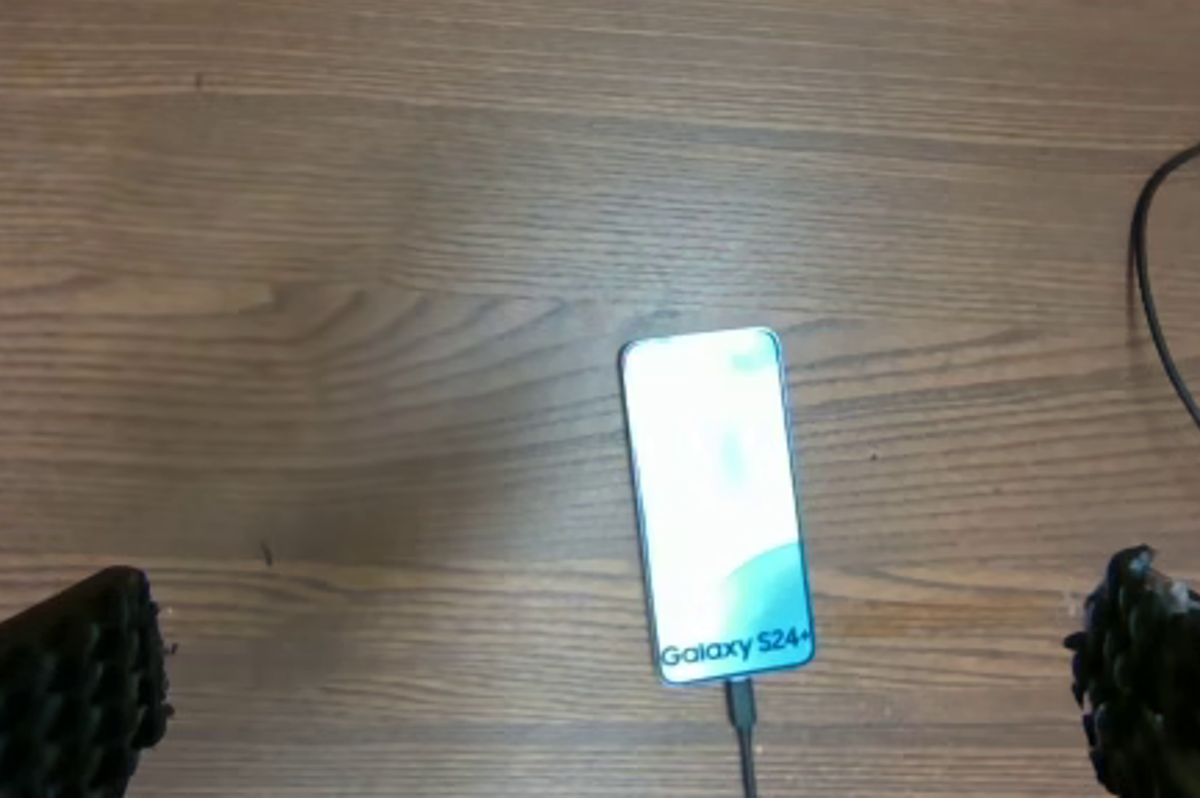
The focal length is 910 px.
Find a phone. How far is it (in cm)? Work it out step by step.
Position in the image: (708, 394)
Opposite edges: (698, 333), (738, 674)
Span in pixels = √((738 - 698)² + (674 - 333)²) = 343 px
Actual span ≈ 15.7 cm
Distance = focal length · actual span / span in pixels = 910 · 15.7 / 343 = 41.7 cm
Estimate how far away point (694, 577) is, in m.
0.414
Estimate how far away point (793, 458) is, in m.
0.433
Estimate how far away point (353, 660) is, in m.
0.398
